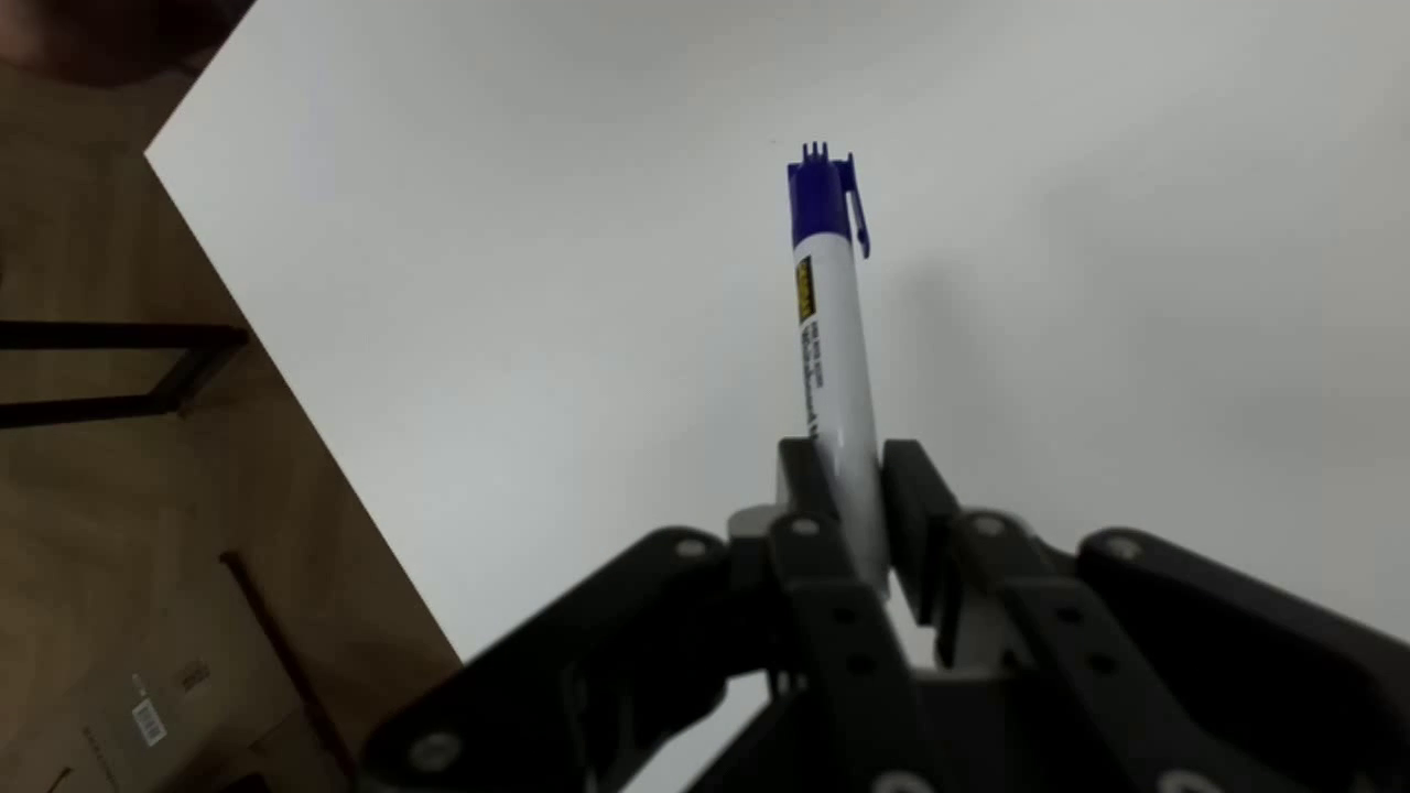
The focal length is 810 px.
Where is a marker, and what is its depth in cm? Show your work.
Pixel: (837, 332)
Edge pixels: (802, 374), (868, 369)
Size in the image = √((868 − 802)² + (374 − 369)²) = 66 px
Physical size ≈ 1.5 cm
Depth = focal length × physical size ÷ size in the image = 810 × 1.5 ÷ 66 = 18.4 cm
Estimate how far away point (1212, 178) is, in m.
0.284
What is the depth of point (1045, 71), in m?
0.301
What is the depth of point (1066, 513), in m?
0.307
